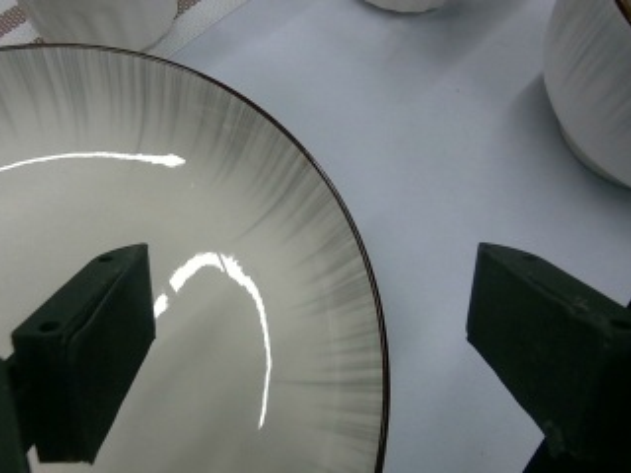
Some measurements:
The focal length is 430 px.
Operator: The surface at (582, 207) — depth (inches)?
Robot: 6.8
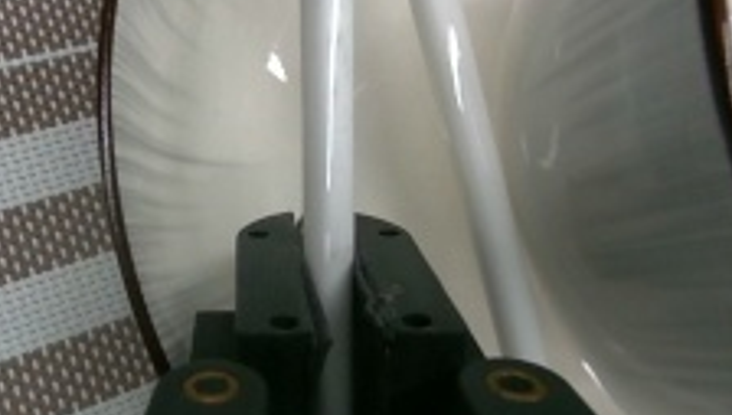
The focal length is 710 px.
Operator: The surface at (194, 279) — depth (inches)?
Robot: 3.5
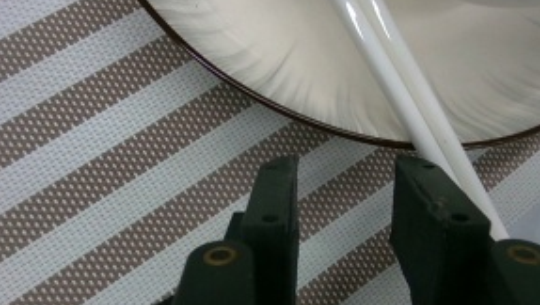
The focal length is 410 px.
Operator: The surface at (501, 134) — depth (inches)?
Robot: 4.1
